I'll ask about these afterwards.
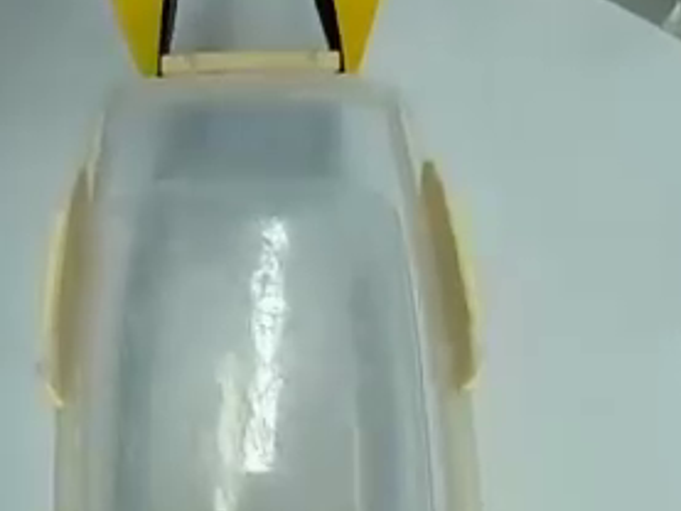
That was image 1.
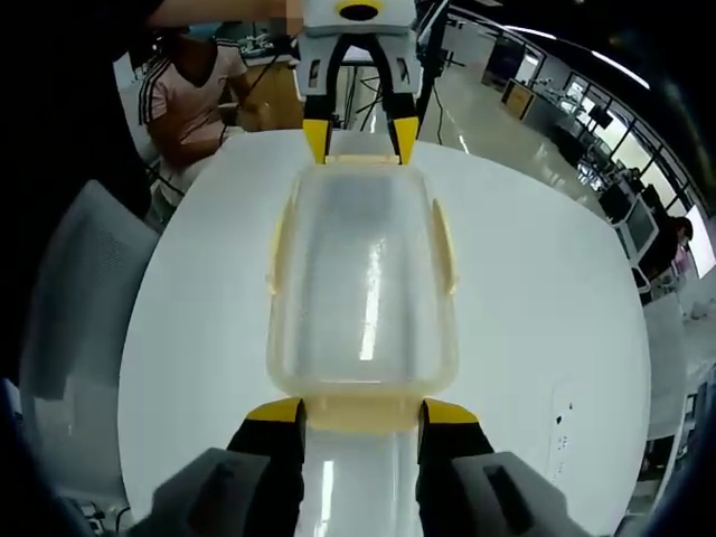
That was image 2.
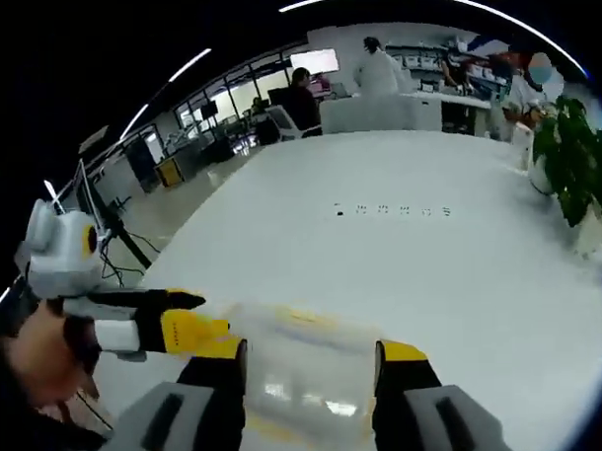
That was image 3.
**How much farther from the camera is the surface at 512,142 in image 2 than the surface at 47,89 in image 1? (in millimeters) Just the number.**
1732

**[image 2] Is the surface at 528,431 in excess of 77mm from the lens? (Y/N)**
Y

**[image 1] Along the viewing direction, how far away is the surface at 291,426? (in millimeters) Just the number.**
177

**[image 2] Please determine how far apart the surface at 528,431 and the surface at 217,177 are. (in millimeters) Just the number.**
584

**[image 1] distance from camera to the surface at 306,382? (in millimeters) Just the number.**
187

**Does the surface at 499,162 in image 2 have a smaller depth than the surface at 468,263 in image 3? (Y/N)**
N

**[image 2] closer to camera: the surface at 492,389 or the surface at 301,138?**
surface at 492,389

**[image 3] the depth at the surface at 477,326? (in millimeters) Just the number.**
159

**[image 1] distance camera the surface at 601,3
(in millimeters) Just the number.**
517

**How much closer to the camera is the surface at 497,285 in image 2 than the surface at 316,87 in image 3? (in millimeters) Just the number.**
1904

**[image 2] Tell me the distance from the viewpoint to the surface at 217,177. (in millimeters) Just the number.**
315

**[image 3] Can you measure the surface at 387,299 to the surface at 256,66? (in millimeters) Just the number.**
5290

